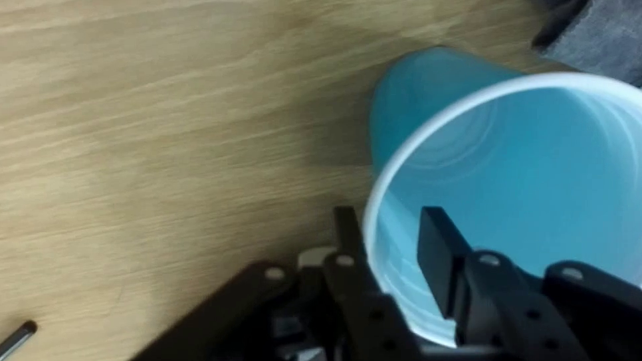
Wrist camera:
From the viewpoint of this photo, point x=621, y=1 is 7.3 inches away.
The cup located at x=547, y=171 is at a depth of 8.1 inches.
Relative to the camera, point x=295, y=89 sits at a depth of 9.6 inches.
